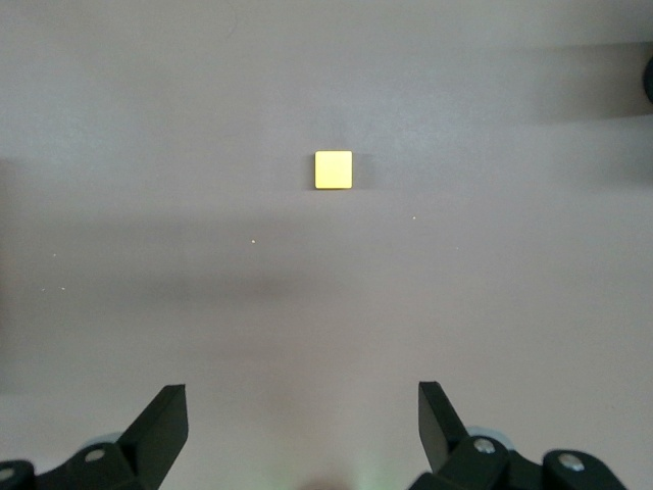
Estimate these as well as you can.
I need to line up with the block at <333, 168>. How far sideways?
=> 20 millimetres right, roughly.
How far forward must the end effector still travel before its fingertips come level with the block at <333, 168>?
=> Approx. 399 millimetres.
